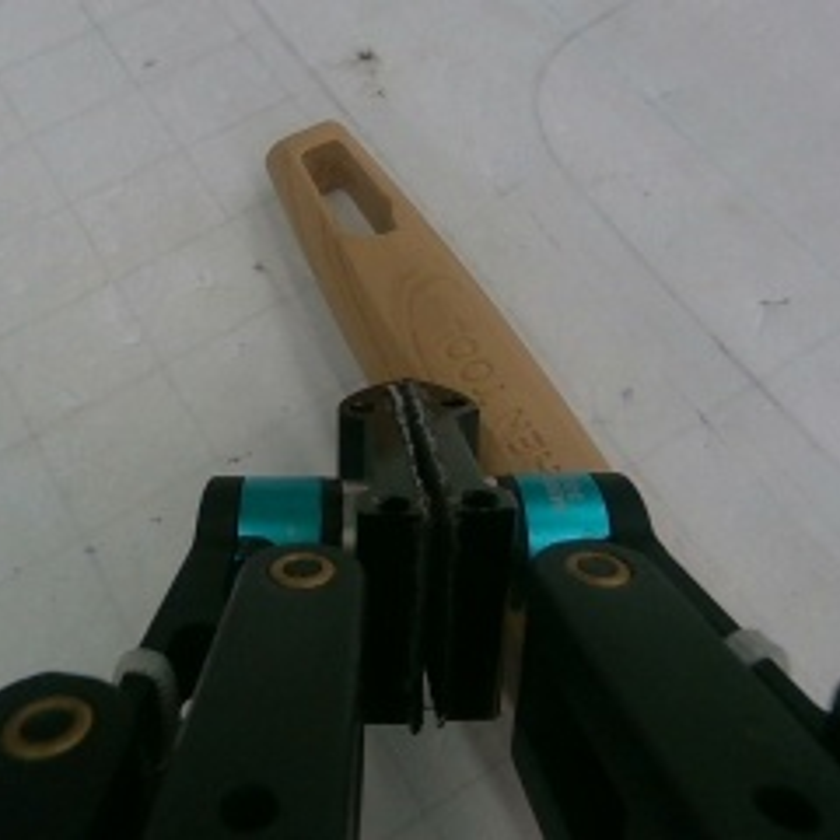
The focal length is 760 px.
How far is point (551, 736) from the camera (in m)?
0.067
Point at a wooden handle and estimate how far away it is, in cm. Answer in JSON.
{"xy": [428, 330], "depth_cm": 10.4}
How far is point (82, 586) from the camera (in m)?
0.114
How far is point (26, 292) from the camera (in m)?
0.134
